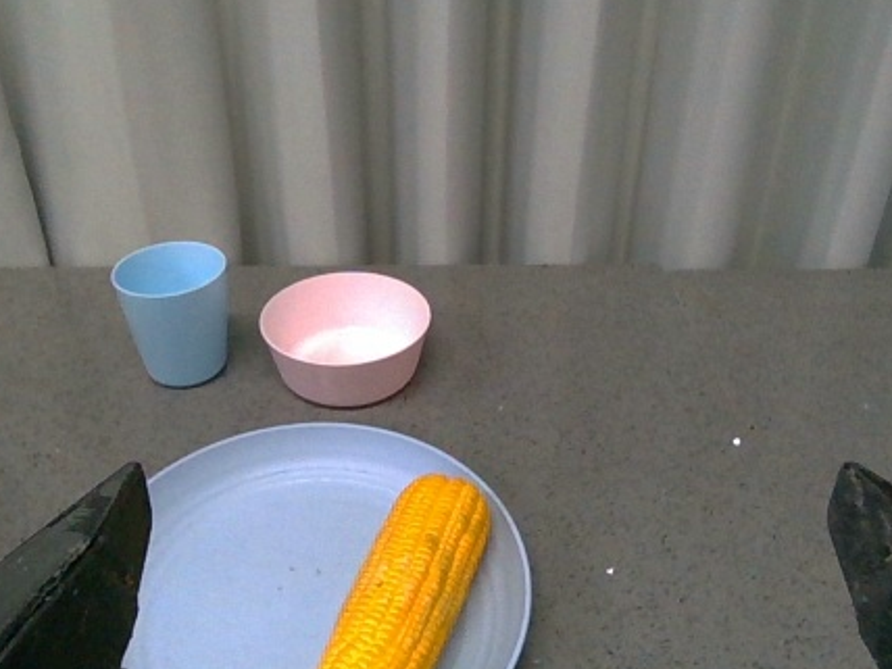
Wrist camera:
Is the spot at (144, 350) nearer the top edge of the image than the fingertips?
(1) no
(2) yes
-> (2)
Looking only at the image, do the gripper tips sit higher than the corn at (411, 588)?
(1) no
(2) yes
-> (2)
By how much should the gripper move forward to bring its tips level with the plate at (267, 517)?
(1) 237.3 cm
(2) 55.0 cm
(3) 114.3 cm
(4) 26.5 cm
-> (4)
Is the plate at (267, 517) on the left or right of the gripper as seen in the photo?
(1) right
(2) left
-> (2)
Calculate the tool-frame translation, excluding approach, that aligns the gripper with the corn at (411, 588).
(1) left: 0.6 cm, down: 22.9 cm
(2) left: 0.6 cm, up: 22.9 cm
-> (1)
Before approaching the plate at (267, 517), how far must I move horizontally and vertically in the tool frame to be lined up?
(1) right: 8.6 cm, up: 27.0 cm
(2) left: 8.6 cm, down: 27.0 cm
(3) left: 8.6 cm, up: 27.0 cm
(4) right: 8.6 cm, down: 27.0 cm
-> (2)
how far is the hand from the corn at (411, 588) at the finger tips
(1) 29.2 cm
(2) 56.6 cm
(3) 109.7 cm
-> (1)
